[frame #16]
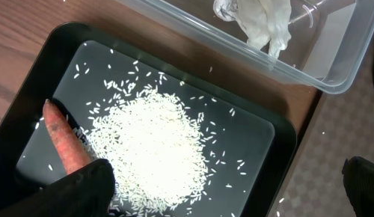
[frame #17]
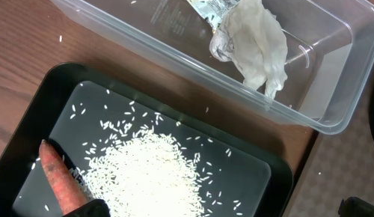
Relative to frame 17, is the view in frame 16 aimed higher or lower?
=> lower
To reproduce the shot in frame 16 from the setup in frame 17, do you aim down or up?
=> down
